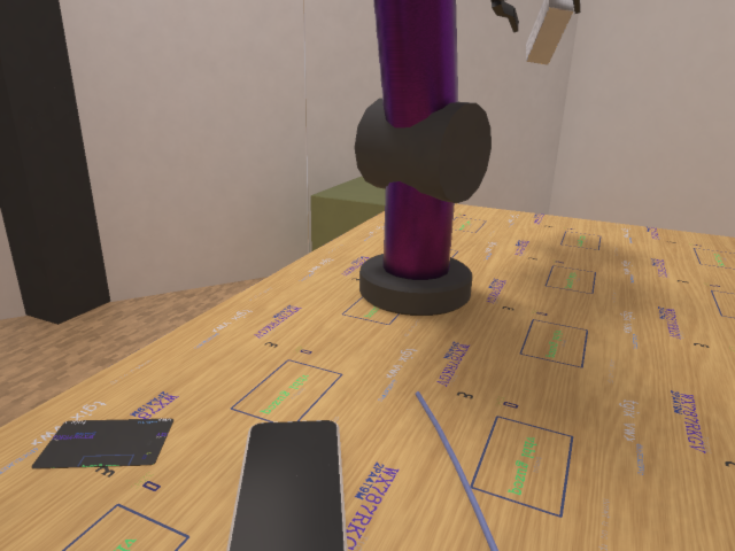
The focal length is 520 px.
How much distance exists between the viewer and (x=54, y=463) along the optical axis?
1.235 ft

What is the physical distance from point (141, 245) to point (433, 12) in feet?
7.905

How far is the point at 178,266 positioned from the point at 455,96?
2419 millimetres

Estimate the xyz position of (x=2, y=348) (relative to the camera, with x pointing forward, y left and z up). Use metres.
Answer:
(2.176, 1.513, -0.303)

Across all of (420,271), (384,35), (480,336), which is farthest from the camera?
(420,271)

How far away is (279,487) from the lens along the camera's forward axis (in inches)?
13.76

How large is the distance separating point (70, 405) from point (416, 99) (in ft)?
1.421

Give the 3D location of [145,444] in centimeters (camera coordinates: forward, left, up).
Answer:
(39.7, 16.8, -12.8)

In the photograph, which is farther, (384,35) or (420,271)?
(420,271)

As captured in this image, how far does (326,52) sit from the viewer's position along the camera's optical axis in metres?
2.722

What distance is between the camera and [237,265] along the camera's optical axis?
2878 mm

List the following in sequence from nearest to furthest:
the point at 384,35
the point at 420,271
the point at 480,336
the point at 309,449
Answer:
the point at 309,449
the point at 384,35
the point at 480,336
the point at 420,271

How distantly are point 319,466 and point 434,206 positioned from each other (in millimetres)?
333

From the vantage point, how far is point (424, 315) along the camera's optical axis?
61.6 centimetres

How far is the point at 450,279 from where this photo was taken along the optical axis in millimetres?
634

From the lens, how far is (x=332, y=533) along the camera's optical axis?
0.316 metres

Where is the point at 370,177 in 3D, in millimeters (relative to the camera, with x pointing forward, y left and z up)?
(626, -3, 117)

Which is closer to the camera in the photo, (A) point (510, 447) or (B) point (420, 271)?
(A) point (510, 447)

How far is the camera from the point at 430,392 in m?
0.472

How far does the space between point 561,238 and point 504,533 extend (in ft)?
2.252

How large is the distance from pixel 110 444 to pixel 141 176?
2.358 meters

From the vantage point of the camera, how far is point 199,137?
8.410ft

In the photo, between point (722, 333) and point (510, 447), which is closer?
point (510, 447)
